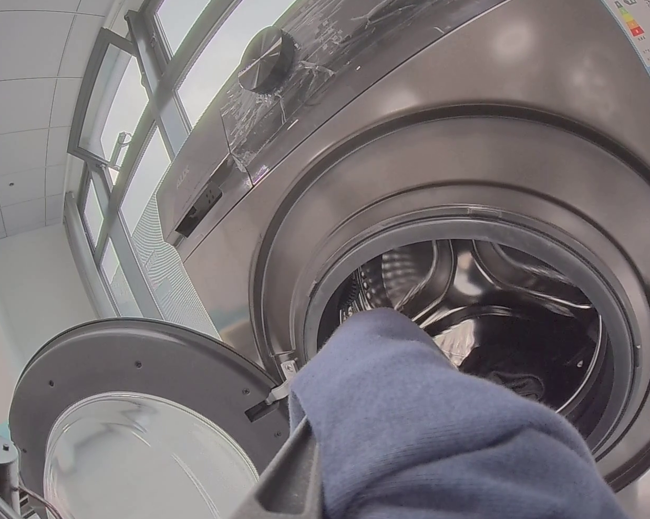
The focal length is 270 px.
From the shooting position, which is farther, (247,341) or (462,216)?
(247,341)

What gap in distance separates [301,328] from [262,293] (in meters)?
0.063

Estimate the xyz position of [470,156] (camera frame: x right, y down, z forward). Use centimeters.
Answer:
(9.5, -6.9, 16.0)

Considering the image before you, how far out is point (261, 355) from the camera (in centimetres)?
33.8

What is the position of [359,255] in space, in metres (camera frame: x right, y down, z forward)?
(0.028, -0.004, 0.222)

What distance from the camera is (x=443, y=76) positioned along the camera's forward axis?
145 millimetres

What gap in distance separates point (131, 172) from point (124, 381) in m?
2.331

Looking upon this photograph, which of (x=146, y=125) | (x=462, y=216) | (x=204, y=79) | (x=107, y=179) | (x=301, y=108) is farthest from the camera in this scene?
(x=107, y=179)

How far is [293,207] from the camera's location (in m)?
0.245

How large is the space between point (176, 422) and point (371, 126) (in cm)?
34.6

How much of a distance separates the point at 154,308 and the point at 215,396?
2.534 metres

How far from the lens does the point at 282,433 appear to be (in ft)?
0.947

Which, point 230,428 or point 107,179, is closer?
point 230,428

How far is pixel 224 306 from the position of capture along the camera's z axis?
0.351 metres

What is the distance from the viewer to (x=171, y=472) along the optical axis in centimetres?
20.8

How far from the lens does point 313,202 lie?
0.235 m

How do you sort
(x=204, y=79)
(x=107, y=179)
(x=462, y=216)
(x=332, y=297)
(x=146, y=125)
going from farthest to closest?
(x=107, y=179)
(x=146, y=125)
(x=204, y=79)
(x=332, y=297)
(x=462, y=216)

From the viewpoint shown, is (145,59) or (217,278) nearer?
(217,278)

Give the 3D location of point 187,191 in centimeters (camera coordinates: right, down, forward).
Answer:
(-16.6, -8.3, 30.8)

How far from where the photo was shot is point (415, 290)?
50.8 cm

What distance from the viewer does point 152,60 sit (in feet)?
4.522

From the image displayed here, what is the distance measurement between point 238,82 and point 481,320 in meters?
0.516

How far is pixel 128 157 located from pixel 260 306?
2344 millimetres
